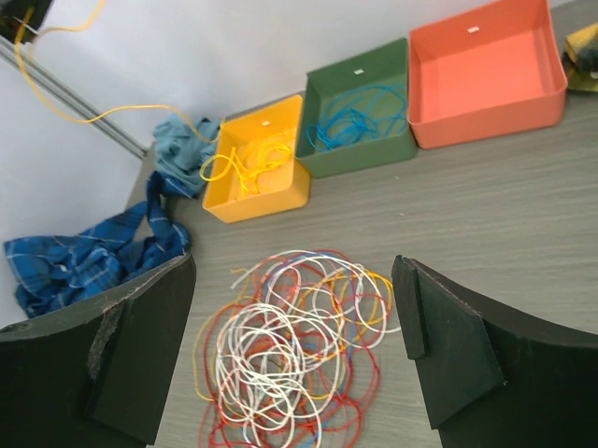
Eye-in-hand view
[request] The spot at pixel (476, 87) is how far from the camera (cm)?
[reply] approximately 54.3 cm
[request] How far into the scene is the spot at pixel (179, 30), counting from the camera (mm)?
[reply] approximately 672 mm
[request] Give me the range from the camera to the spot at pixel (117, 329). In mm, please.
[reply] approximately 88 mm
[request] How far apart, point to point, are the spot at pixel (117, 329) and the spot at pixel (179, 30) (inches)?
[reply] approximately 28.4 in
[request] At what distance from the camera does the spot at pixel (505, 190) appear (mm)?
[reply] approximately 450 mm
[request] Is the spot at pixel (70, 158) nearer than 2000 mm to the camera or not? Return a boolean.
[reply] true
